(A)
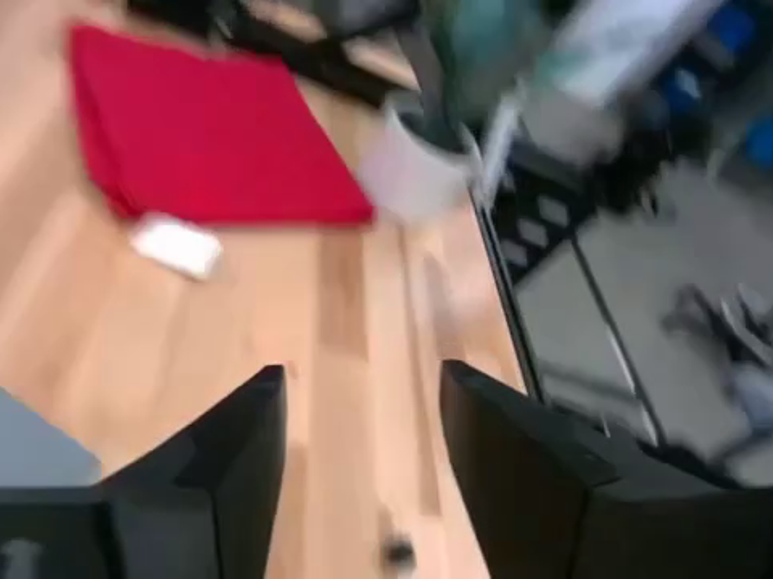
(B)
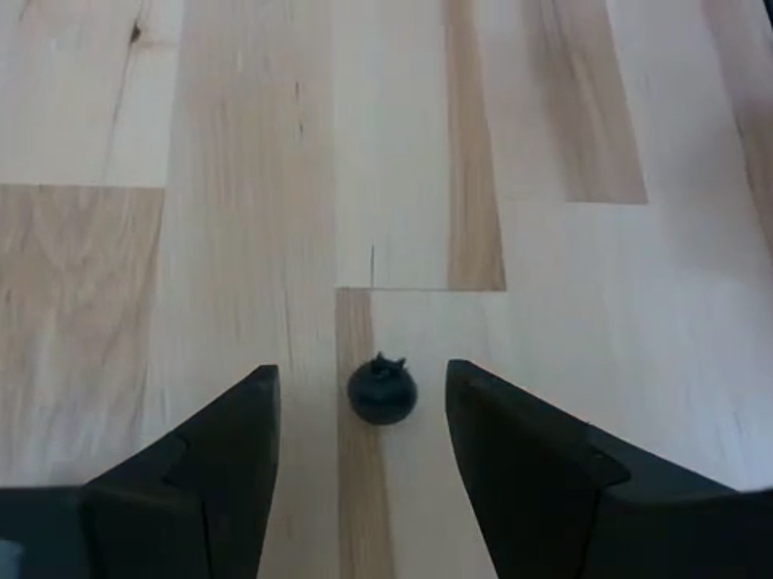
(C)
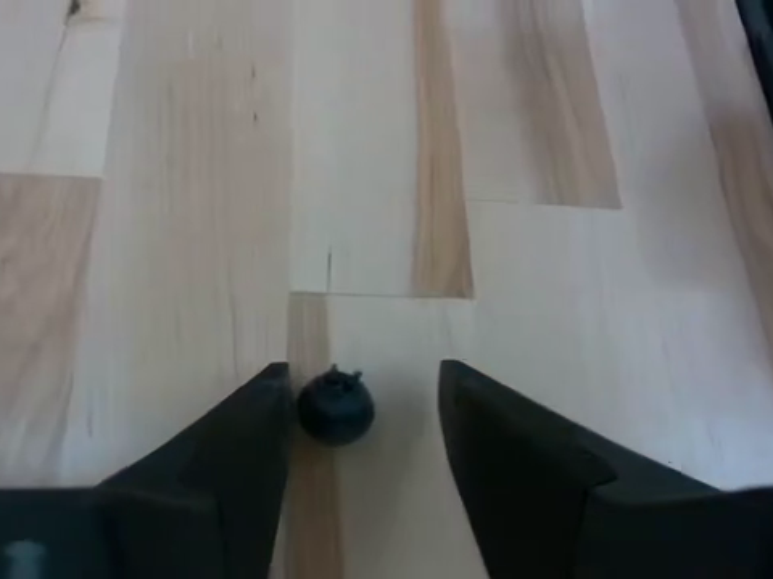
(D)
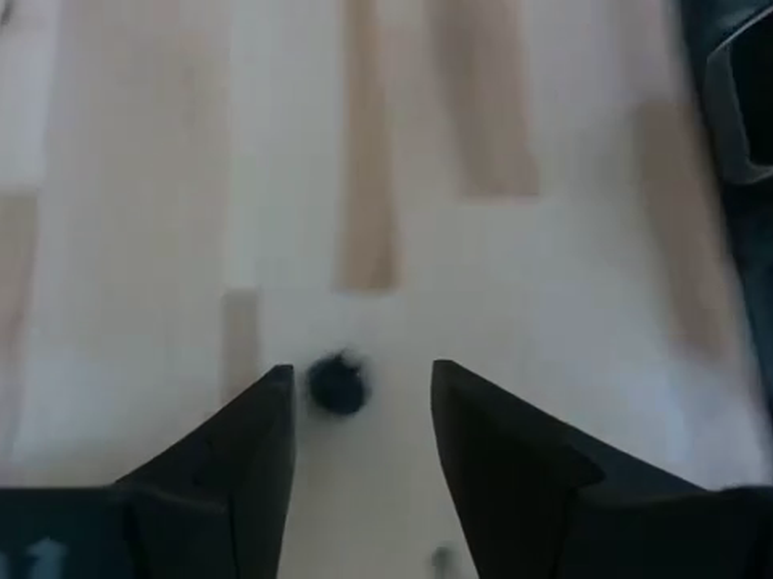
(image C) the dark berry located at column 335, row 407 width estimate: 0.6 inches
